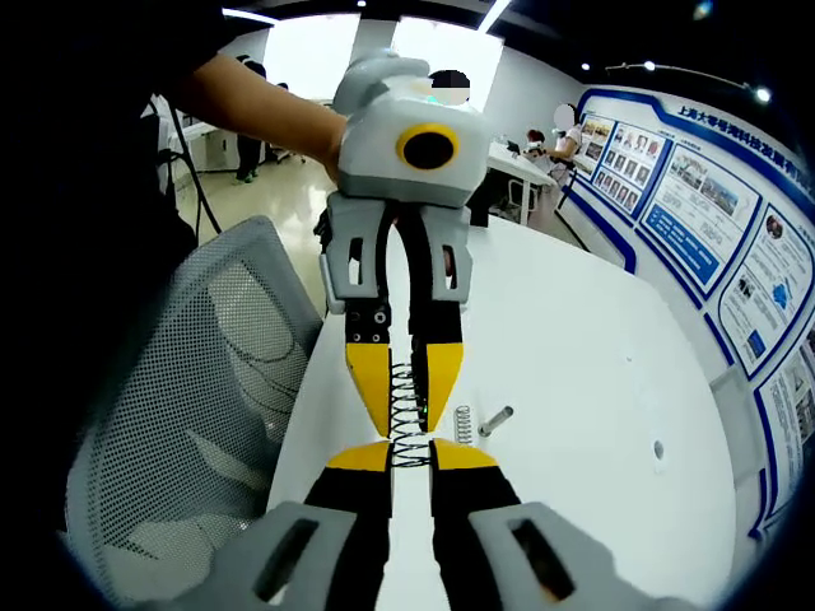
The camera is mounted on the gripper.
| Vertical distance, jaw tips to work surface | 146 mm. |
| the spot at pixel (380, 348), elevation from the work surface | 170 mm. |
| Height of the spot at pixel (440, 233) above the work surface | 206 mm. |
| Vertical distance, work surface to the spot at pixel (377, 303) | 181 mm. |
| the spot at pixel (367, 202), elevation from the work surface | 215 mm. |
